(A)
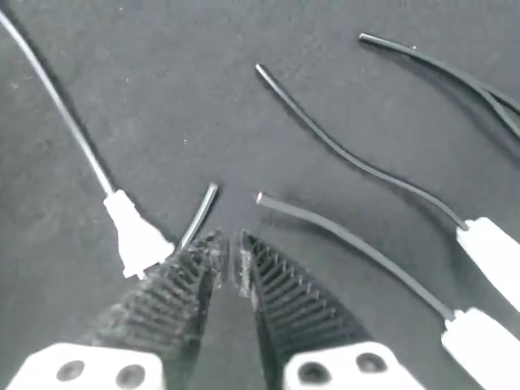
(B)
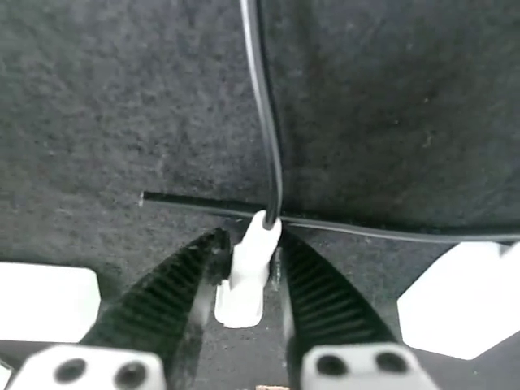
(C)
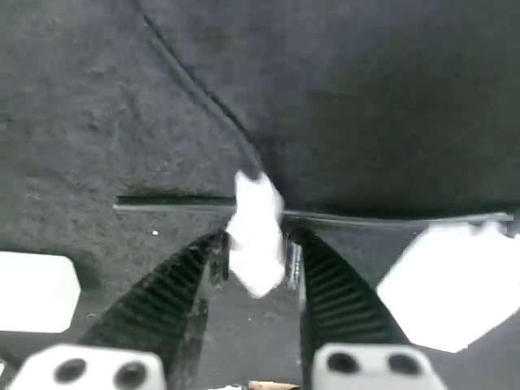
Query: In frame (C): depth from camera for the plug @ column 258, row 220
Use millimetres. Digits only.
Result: 116
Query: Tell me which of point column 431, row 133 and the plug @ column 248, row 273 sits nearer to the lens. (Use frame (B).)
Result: point column 431, row 133
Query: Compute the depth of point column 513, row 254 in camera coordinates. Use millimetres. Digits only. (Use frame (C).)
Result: 108
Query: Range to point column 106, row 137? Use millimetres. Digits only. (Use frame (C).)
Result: 104
